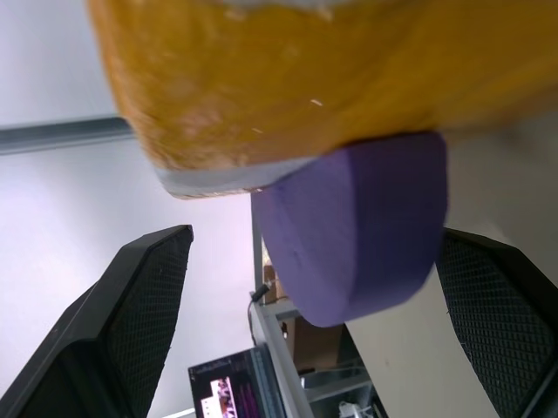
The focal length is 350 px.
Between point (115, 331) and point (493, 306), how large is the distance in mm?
75

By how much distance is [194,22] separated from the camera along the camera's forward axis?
0.117 ft

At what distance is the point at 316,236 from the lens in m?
0.085

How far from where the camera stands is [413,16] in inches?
1.56

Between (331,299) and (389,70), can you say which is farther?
(331,299)

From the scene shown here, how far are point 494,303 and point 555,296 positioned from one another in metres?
0.010

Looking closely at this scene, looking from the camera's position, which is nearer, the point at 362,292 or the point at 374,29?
the point at 374,29

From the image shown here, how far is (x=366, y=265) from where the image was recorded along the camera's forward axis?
73 millimetres

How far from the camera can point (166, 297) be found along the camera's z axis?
0.261ft

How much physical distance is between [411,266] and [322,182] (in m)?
0.029

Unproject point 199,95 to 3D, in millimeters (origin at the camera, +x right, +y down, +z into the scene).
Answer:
(-11, -16, 48)

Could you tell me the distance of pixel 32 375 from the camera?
53mm

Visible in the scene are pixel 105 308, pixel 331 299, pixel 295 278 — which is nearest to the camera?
pixel 105 308

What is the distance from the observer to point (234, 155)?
6.6 centimetres

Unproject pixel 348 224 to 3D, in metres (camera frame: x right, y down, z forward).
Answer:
(0.014, 0.003, 0.069)

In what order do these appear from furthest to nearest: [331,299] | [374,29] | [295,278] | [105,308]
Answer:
[295,278] > [331,299] > [105,308] > [374,29]

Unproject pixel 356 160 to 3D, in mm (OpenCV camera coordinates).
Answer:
(15, -9, 64)

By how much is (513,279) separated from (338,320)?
0.128 feet

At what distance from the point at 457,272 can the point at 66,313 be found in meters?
0.083

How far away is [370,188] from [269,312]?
3.065 feet

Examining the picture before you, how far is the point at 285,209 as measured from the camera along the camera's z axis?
0.342 feet

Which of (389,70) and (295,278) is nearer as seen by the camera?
(389,70)

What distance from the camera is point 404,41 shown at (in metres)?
0.041
